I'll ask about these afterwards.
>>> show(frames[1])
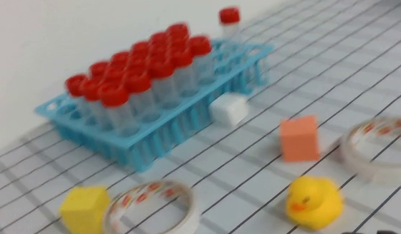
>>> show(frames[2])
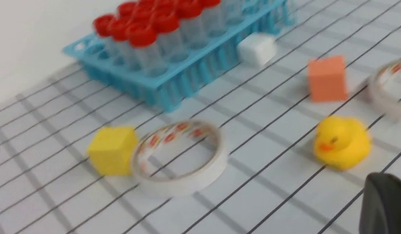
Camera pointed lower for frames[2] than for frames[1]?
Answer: yes
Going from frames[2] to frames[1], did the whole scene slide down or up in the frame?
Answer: down
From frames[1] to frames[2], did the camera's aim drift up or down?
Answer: down
